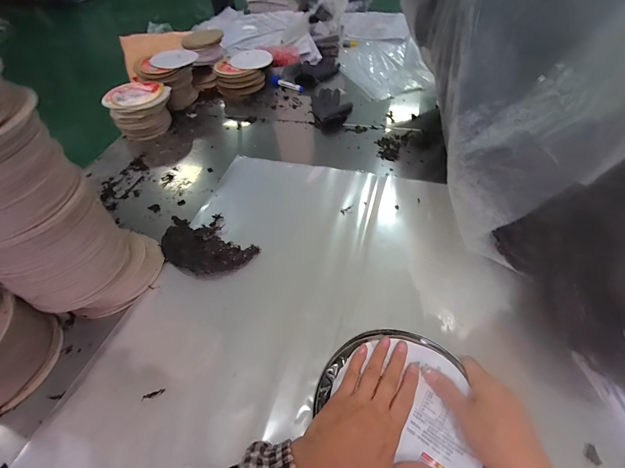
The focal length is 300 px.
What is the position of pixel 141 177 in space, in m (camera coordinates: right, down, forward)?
(-0.424, -0.140, 0.741)

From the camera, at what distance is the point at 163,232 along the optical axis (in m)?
0.610

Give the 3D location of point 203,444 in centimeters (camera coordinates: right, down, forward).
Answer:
(-14.1, 27.2, 38.6)

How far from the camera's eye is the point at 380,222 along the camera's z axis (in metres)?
0.665

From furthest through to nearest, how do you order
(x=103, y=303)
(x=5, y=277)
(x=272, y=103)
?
1. (x=272, y=103)
2. (x=103, y=303)
3. (x=5, y=277)

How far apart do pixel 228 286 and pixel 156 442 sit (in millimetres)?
232

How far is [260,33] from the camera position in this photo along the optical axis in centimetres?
126.5

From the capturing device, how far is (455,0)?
0.580 metres

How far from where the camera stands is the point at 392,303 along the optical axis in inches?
26.17

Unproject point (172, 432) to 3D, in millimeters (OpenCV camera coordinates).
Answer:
(-186, 264, 397)

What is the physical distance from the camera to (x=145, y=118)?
804mm

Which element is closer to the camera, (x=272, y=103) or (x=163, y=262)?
(x=163, y=262)

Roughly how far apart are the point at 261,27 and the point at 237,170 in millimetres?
941

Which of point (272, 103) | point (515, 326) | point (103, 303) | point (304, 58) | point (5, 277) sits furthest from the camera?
point (304, 58)

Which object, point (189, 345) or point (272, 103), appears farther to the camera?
point (272, 103)

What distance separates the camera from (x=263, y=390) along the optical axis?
0.428 metres

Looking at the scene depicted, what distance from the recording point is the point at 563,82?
14.89 inches

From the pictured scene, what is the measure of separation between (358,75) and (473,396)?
1.012 meters

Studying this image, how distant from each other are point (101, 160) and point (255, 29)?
0.896 m

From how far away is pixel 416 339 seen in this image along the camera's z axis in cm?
37.3

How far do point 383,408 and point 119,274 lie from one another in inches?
17.31

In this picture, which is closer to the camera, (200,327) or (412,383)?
(412,383)

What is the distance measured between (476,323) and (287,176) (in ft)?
1.603
